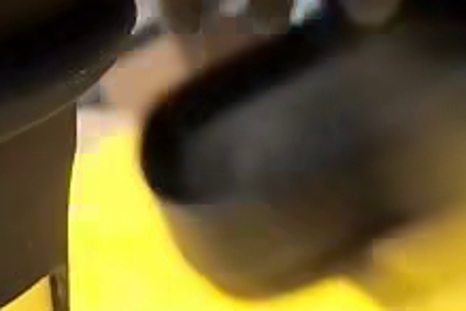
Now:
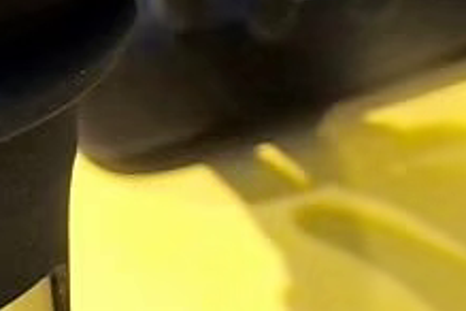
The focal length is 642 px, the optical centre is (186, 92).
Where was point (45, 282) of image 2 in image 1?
on the gripper
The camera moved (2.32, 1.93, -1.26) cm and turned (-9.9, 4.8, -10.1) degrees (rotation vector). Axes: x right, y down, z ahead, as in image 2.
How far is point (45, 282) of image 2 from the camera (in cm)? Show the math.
In image 1: it moves with the camera, so can't triangulate
Estimated depth ≈ 7.6 cm
